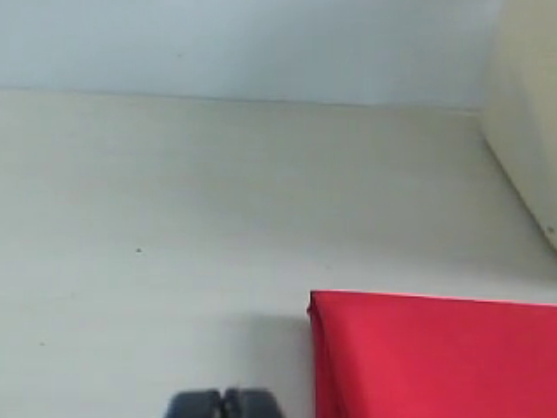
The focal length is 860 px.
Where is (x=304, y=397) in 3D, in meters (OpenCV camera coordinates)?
(0.012, 0.086, 0.396)

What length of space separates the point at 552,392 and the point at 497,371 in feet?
0.077

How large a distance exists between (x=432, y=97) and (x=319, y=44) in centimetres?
10.2

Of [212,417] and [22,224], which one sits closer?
[212,417]

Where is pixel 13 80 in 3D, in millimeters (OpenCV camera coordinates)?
(-206, -100, 665)

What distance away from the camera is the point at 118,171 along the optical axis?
566 millimetres

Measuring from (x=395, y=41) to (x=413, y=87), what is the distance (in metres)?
0.042

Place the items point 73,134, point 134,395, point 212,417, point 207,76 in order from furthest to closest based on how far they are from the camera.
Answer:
point 207,76, point 73,134, point 134,395, point 212,417

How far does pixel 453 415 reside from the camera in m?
0.362

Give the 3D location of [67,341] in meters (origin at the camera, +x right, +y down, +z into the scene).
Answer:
(-0.102, 0.064, 0.414)

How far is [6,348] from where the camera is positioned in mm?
404

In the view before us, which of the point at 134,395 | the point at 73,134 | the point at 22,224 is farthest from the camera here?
the point at 73,134

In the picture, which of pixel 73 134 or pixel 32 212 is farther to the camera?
pixel 73 134

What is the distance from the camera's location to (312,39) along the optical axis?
66.5cm

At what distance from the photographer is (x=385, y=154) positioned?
2.032ft

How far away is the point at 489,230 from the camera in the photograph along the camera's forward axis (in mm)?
540

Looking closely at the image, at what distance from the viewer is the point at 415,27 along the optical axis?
66.7 cm

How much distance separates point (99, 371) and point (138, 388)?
2.2cm

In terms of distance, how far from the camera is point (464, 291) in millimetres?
482

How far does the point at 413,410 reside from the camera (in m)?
0.362

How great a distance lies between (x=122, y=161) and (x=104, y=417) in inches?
9.50

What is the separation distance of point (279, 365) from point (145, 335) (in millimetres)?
68

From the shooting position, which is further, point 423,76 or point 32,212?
point 423,76
